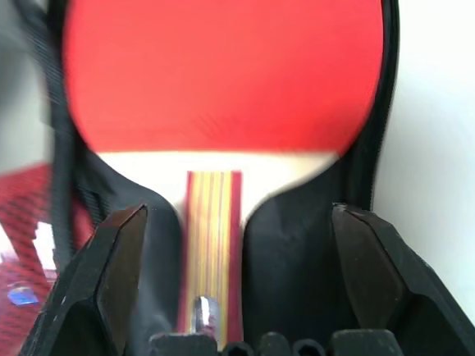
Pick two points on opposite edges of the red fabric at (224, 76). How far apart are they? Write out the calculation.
True span ≈ 13.6 cm
Edges: (66, 76), (378, 76)
Apparent span = 378 - 66 = 312 px
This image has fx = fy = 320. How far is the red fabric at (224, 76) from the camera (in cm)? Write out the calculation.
Distance = focal length * true span / apparent span = 320 * 13.6 / 312 = 13.9 cm
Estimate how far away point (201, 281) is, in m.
0.128
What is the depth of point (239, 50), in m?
0.139
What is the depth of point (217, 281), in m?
0.128
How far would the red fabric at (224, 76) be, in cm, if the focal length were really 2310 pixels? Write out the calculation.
Distance = focal length * true span / apparent span = 2310 * 13.6 / 312 = 100.7 cm
